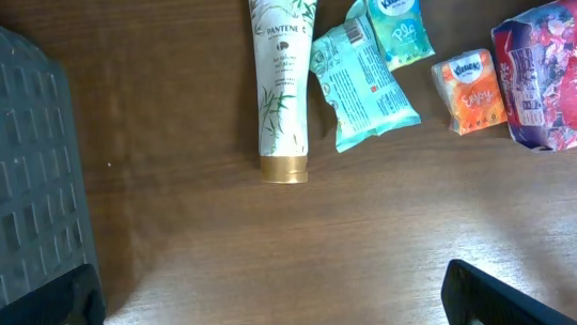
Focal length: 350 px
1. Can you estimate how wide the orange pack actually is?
0.055 meters
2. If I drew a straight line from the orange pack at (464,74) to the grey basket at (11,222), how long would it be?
0.404 meters
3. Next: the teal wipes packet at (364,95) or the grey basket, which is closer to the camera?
the grey basket
